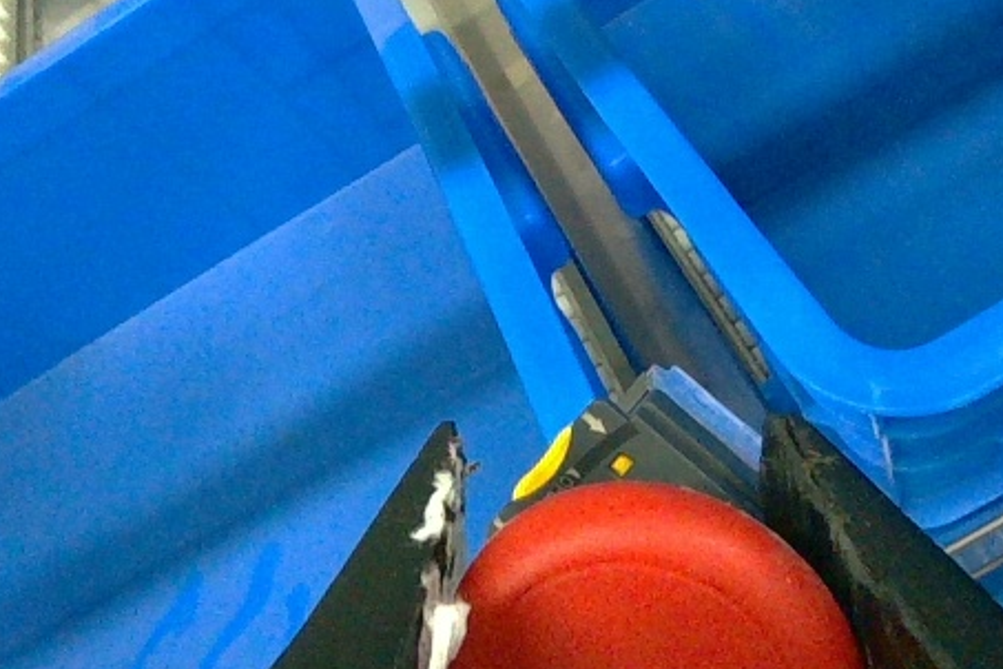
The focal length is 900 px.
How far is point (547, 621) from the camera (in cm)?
7.5
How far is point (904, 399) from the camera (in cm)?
17.9
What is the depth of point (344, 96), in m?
0.452
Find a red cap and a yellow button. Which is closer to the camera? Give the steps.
Red cap: pixel (649, 628), depth ≈ 7.3 cm
Yellow button: pixel (552, 461), depth ≈ 10.5 cm
Compare the depths: 7.3 < 10.5
Closer to the camera: red cap
